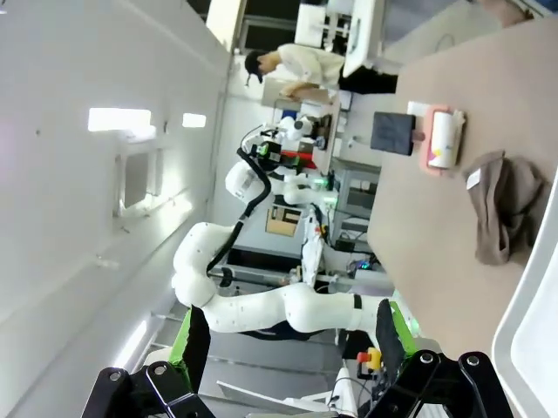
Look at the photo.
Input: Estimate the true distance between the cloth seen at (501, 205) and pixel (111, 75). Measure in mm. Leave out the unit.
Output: 2551
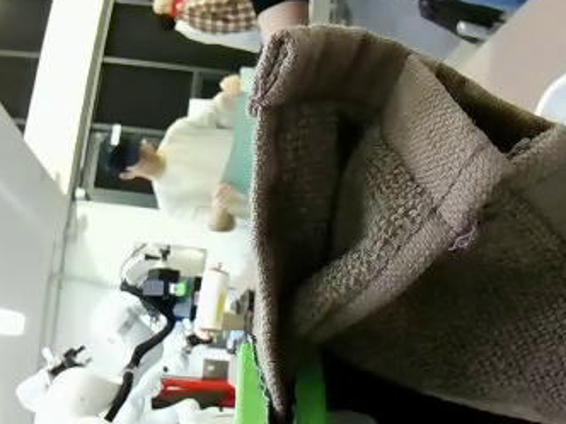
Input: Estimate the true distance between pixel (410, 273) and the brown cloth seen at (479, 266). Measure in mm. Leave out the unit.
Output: 22
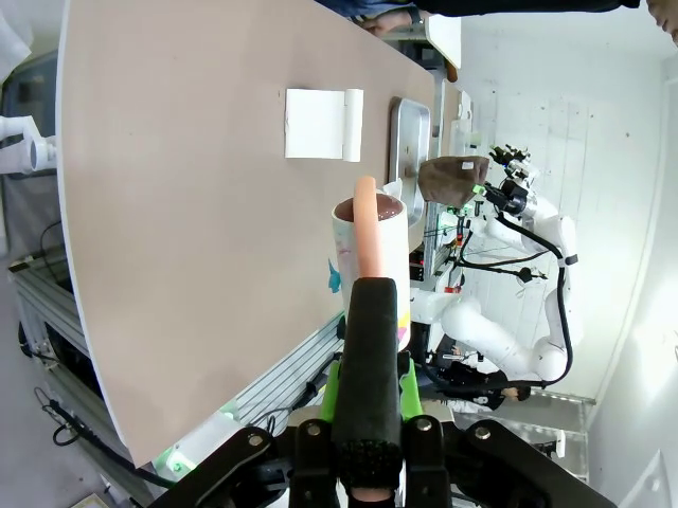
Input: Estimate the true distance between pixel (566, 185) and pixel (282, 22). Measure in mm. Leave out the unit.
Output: 3609
